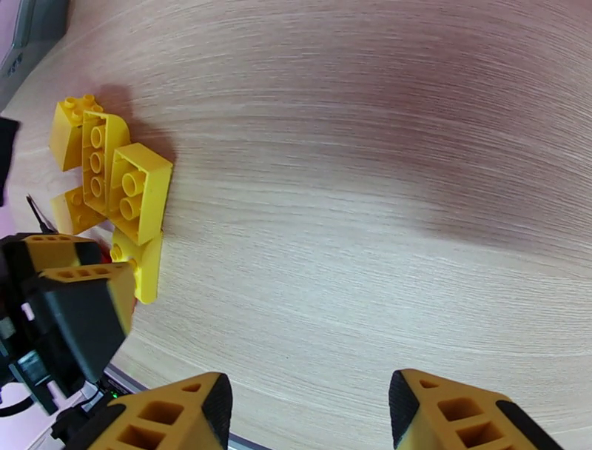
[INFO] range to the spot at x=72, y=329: 0.108 m.
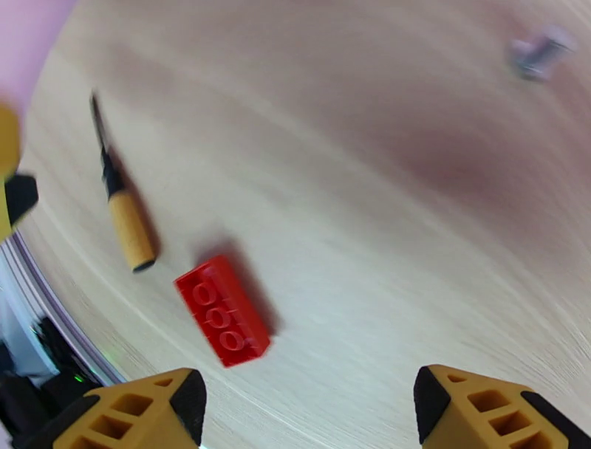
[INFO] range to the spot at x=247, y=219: 0.182 m.
